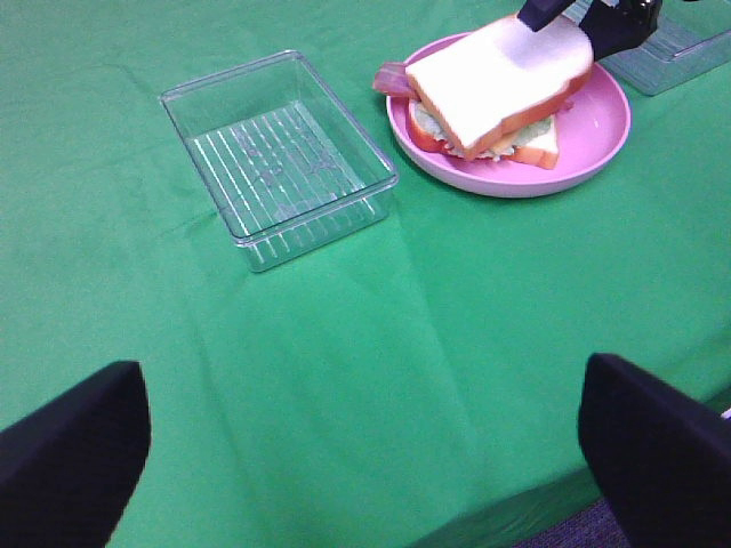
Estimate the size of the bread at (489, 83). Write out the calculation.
Real size: about 13.2 cm
Edge pixels: (434, 116), (581, 31)
Size in pixels = sqrt((581 - 434)^2 + (116 - 31)^2) = 170 px
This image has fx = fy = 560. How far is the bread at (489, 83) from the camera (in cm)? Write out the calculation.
Depth = focal length * real size / size in pixels = 560 * 13.2 / 170 = 43.5 cm
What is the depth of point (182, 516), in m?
0.328
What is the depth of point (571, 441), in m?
0.351
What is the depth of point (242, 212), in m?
0.465
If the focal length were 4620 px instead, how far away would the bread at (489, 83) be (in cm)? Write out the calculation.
Depth = focal length * real size / size in pixels = 4620 * 13.2 / 170 = 358.7 cm
